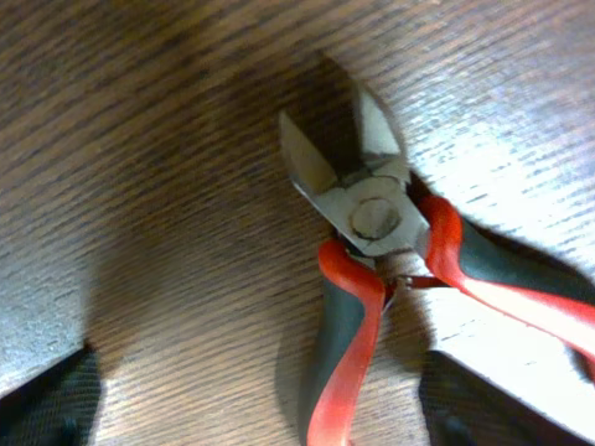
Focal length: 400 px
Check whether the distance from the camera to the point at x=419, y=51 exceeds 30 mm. Yes
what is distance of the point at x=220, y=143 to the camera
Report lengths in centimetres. 7.0 cm
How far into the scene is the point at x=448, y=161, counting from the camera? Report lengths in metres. 0.076 m
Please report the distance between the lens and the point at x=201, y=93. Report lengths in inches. 2.6 in
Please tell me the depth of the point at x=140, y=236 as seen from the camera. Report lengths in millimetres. 77 mm
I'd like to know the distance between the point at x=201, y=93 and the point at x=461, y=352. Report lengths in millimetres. 84 mm
